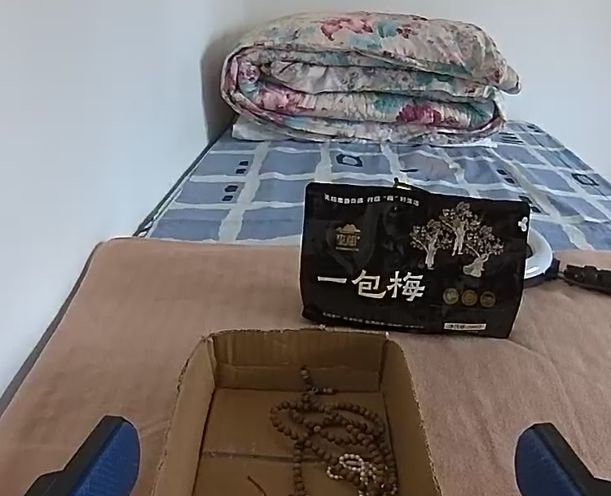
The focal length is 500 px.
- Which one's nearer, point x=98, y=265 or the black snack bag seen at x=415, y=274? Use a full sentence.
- Weighing point x=98, y=265 against the black snack bag seen at x=415, y=274 for camera distance, the nearer is the black snack bag seen at x=415, y=274.
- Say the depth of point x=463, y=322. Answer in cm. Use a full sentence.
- Point x=463, y=322 is at a depth of 51.4 cm.
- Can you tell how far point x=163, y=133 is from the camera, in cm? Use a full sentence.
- The depth of point x=163, y=133 is 92.1 cm.
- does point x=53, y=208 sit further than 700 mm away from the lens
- nope
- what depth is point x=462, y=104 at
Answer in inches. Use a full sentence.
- Point x=462, y=104 has a depth from the camera of 48.1 in.
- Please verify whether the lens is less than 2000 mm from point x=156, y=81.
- yep
